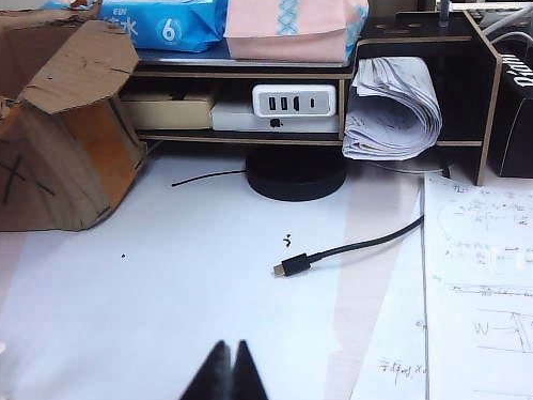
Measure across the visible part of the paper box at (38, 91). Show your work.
Physical span: about 18.8 cm
Edges: (38, 11), (38, 229)
Span in the image = 229 - 11 = 218 px
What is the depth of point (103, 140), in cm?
40.8
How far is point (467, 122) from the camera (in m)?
0.456
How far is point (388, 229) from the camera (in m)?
0.398
